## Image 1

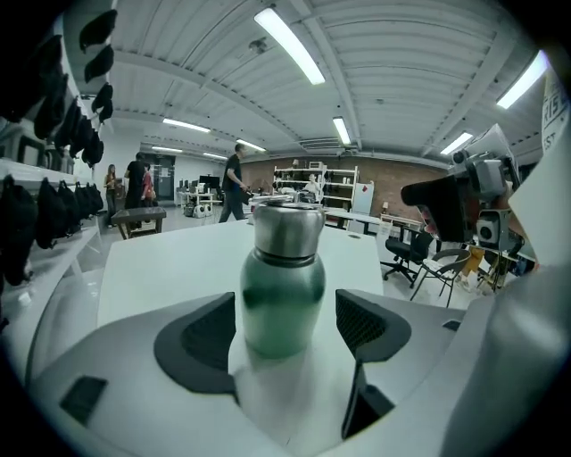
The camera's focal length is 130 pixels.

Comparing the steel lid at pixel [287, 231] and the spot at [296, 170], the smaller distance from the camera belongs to the steel lid at pixel [287, 231].
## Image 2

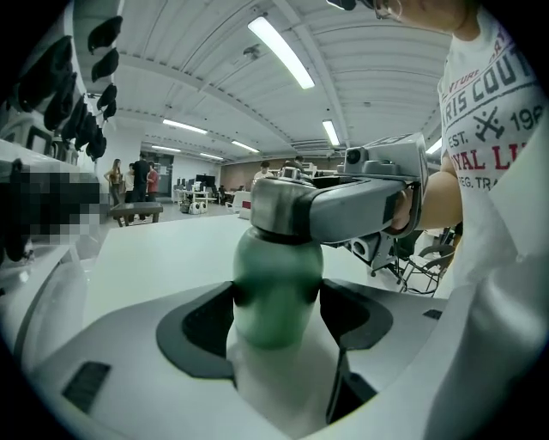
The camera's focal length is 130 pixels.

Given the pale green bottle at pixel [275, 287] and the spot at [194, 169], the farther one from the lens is the spot at [194, 169].
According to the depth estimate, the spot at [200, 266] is 0.21 metres from the camera.
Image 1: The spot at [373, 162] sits 3.69 metres from the camera.
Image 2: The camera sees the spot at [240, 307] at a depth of 0.08 metres.
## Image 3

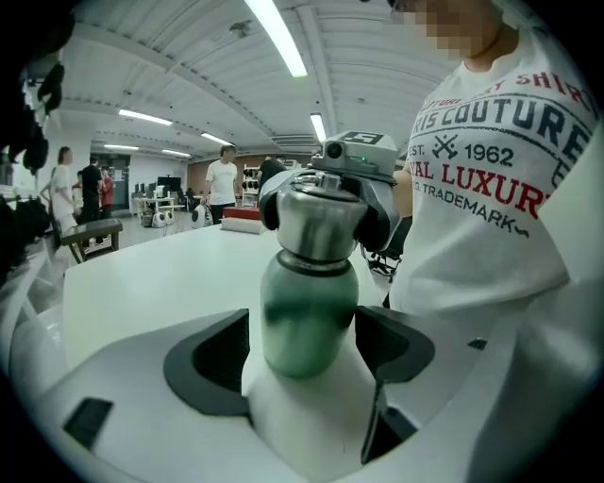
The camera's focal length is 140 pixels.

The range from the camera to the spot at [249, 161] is 4.59 metres.
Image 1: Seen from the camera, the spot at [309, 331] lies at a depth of 0.10 metres.
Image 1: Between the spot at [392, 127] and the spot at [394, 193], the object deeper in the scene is the spot at [394, 193].
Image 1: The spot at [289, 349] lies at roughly 0.10 metres from the camera.
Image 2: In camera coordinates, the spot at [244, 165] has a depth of 5.39 metres.
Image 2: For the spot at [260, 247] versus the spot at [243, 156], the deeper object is the spot at [243, 156].
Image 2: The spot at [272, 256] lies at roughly 0.07 metres from the camera.
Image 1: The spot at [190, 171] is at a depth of 5.08 metres.
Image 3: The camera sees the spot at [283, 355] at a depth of 0.08 metres.
